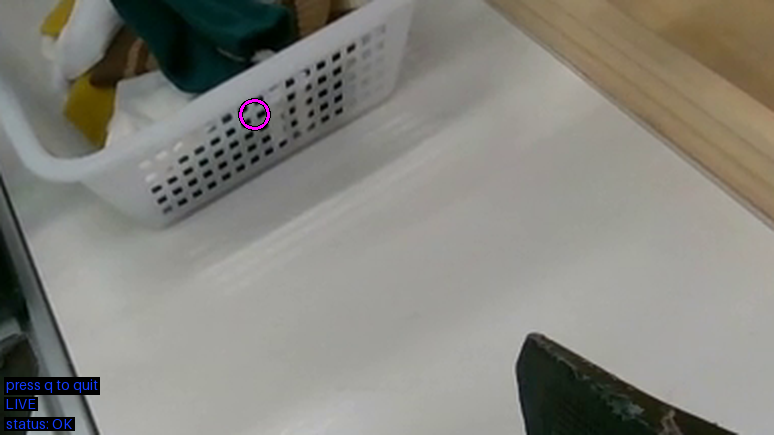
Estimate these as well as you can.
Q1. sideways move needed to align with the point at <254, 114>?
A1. left by 0.7 inches

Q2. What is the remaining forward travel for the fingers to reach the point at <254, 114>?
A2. 10.3 inches

